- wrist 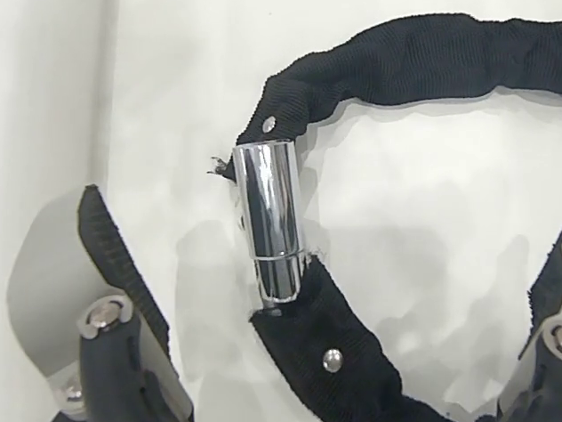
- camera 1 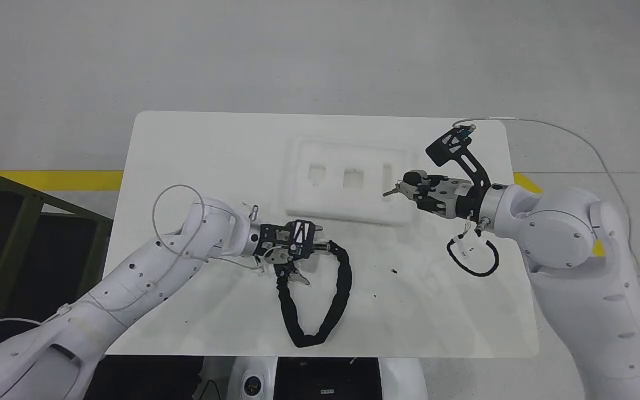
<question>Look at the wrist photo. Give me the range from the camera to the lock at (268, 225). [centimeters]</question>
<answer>~12.6 cm</answer>
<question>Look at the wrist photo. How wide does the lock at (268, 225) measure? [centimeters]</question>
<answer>~1.8 cm</answer>
